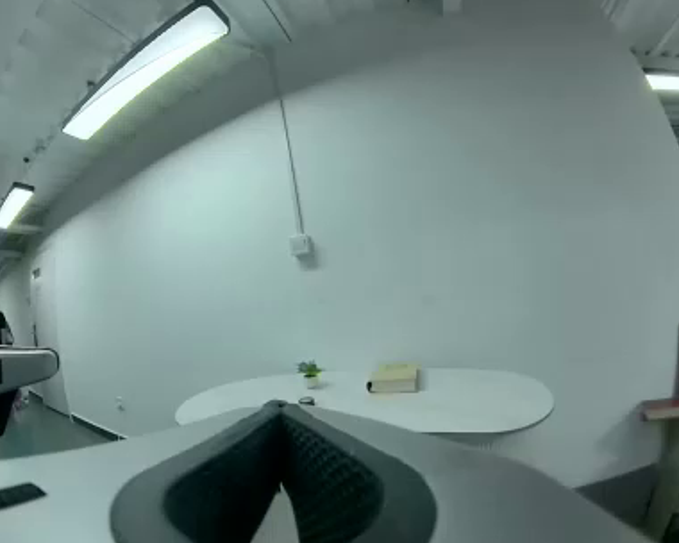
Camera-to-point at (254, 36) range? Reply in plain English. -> Roughly 1.267m.
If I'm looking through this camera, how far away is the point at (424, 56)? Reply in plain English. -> That's 1.148m.
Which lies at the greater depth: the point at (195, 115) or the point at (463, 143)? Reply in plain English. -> The point at (195, 115), by depth.
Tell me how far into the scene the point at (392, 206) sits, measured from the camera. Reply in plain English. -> I'd say 1.171m.
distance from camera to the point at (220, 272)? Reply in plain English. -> I'd estimate 1.394m.
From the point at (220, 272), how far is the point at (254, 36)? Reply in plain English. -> Roughly 1.450m in a straight line.
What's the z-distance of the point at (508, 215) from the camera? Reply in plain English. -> Its depth is about 1.045m.
